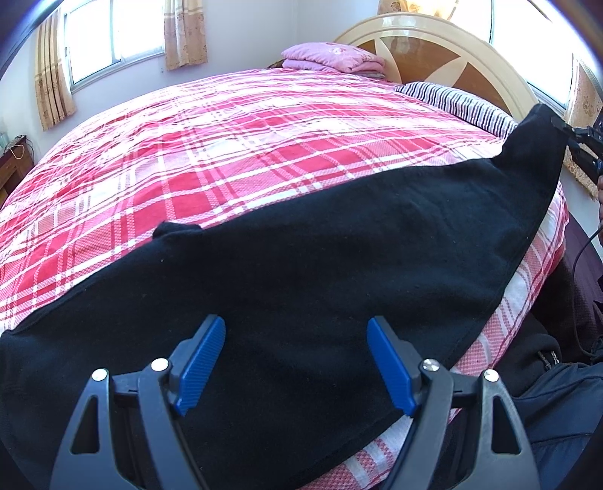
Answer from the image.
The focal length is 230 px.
Looking through the camera, point (320, 102) is about 41.8 centimetres away.
The estimated depth of point (318, 227) from the camera is 14.5 centimetres.
In this photo, of point (396, 425) and point (390, 140), the one closer to the camera is point (396, 425).
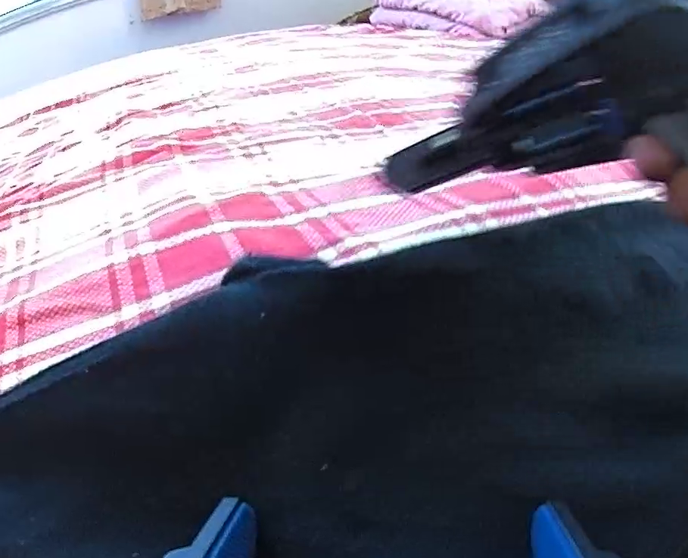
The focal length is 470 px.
Looking through the camera, point (512, 212) is about 25.0 centimetres away.
The estimated depth of point (74, 280) from the camera is 20.0 centimetres.
In this photo, of point (655, 50) and point (654, 369), the one closer to the camera is point (655, 50).
